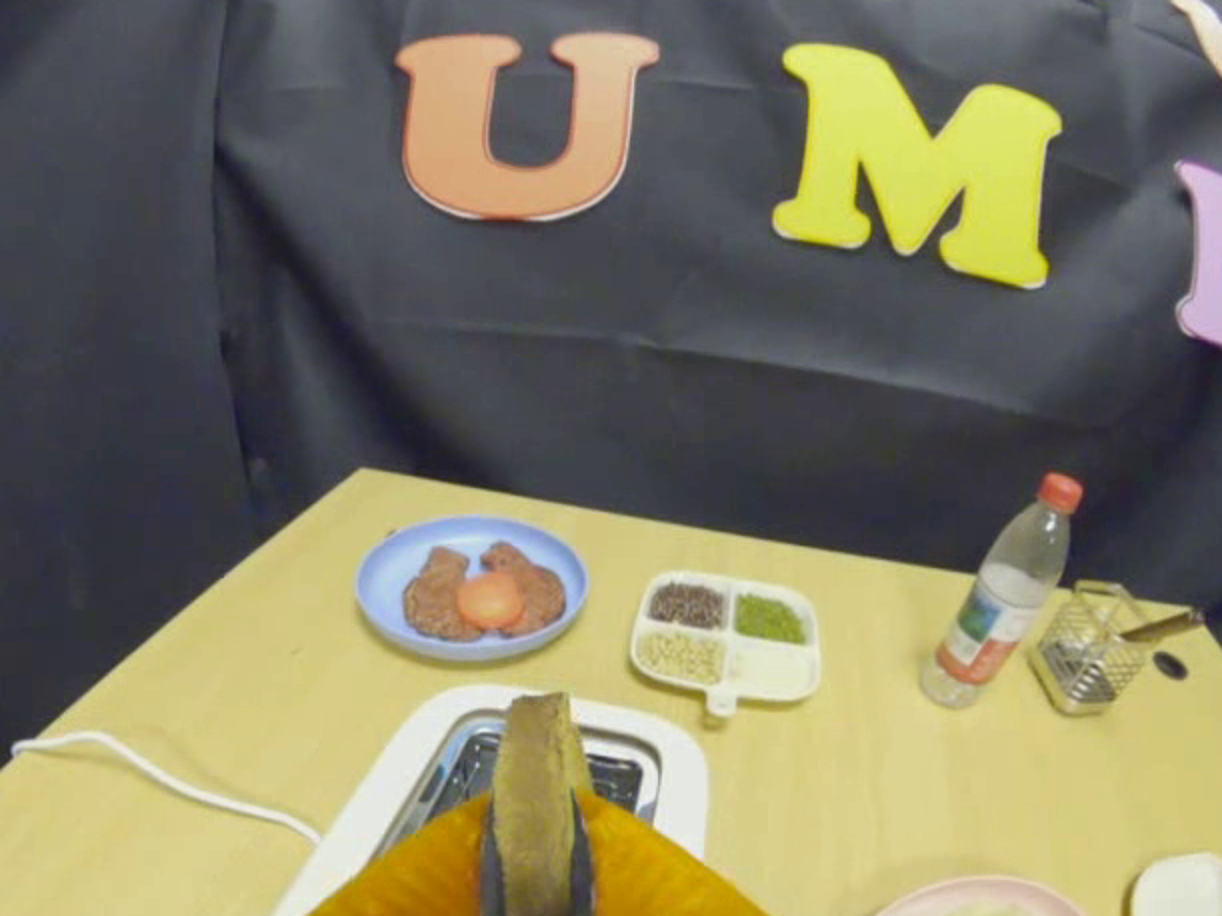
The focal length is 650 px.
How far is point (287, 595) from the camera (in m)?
0.538
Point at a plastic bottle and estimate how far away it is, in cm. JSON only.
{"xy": [1029, 555], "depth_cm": 38.0}
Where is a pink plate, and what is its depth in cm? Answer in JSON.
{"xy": [913, 915], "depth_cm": 25.7}
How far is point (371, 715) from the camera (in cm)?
42.2
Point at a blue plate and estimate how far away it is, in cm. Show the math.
Pixel: (469, 535)
Edge pixels: (357, 590), (587, 590)
Size in the image = 587 − 357 = 230 px
Physical size ≈ 20.3 cm
Depth = focal length × physical size ÷ size in the image = 650 × 20.3 ÷ 230 = 57.4 cm
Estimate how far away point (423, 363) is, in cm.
78.2
